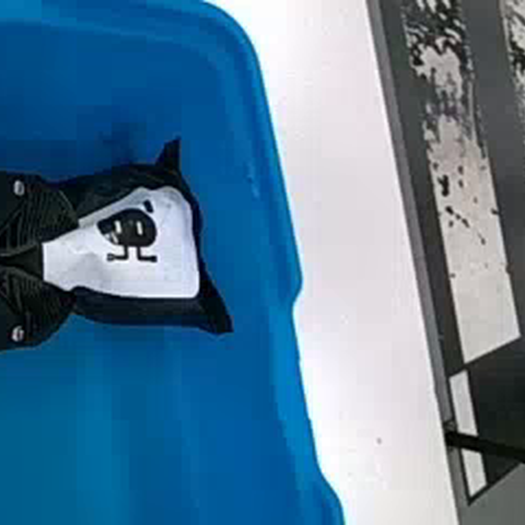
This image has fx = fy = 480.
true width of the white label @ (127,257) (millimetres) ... 41
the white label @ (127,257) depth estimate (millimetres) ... 199
